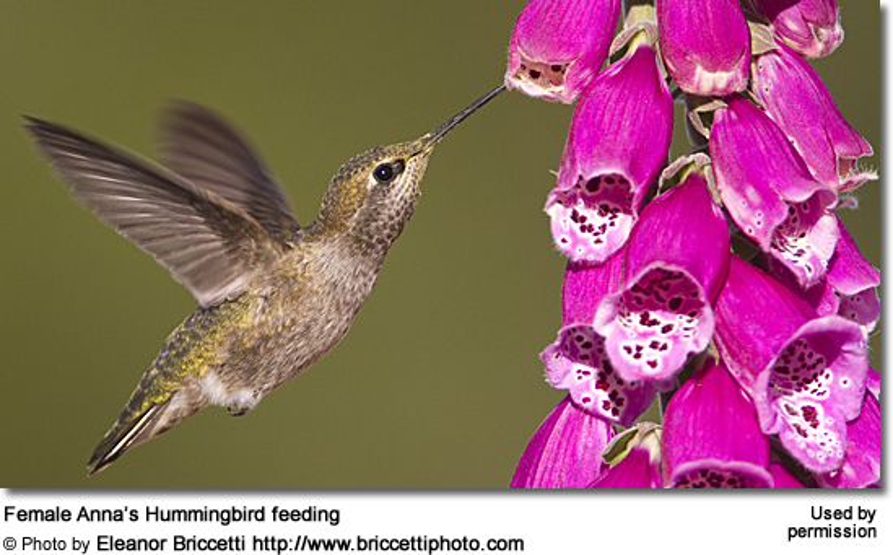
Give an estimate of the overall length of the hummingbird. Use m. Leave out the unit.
0.103
